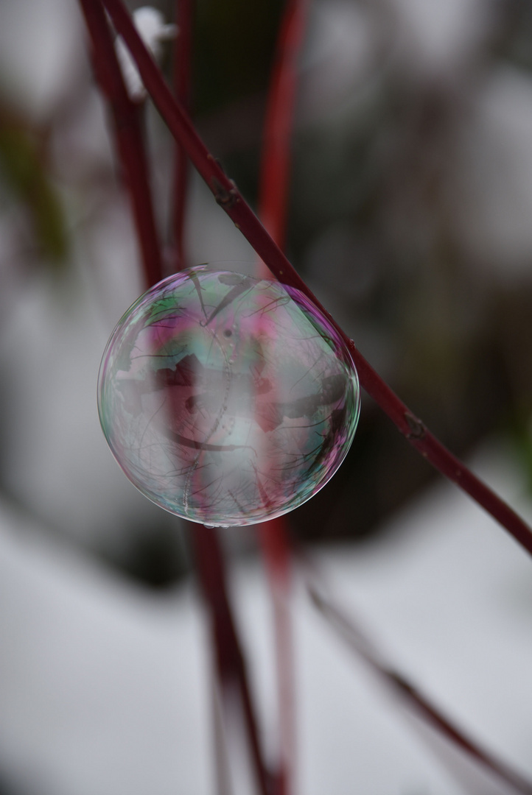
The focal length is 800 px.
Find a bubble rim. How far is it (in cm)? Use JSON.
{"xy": [309, 316], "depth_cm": 12.2}
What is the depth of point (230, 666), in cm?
16.0
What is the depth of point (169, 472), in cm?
12.3
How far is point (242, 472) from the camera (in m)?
0.121
